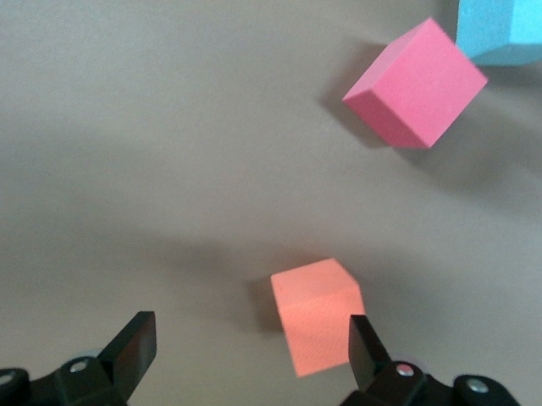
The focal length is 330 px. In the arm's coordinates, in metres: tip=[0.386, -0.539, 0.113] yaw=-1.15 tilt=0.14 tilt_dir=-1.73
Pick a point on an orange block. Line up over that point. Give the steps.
Orange block: at (317, 295)
Where the gripper would land: (245, 256)
Offset right in the image ≈ 0.047 m
Offset up in the image ≈ -0.011 m
Image right, in the arm's axes = (cos(yaw), sin(yaw)) = (cos(-1.15), sin(-1.15)) = (0.408, -0.913)
Image up, in the arm's axes = (-sin(yaw), cos(yaw)) = (0.913, 0.408)
Move = offset right · image right + offset up · image up = 0.047 · (0.408, -0.913) + (-0.011) · (0.913, 0.408) = (0.009, -0.047) m
Goal = tip + move = (0.386, -0.539) + (0.009, -0.047) = (0.395, -0.586) m
Length of the move = √(0.009² + (-0.047)²) = 0.048 m
Lined up already (within 0.02 m)? 0.048 ≥ 0.02, so no
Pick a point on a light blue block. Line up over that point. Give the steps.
Light blue block: at (500, 31)
Where the gripper would land: (245, 256)
Offset right in the image ≈ 0.180 m
Offset up in the image ≈ 0.168 m
Image right, in the arm's axes = (cos(yaw), sin(yaw)) = (cos(-1.15), sin(-1.15)) = (0.408, -0.913)
Image up, in the arm's axes = (-sin(yaw), cos(yaw)) = (0.913, 0.408)
Move = offset right · image right + offset up · image up = 0.180 · (0.408, -0.913) + 0.168 · (0.913, 0.408) = (0.227, -0.096) m
Goal = tip + move = (0.386, -0.539) + (0.227, -0.096) = (0.613, -0.635) m
Length of the move = √(0.227² + (-0.096)²) = 0.246 m
Lined up already (within 0.02 m)? 0.246 ≥ 0.02, so no
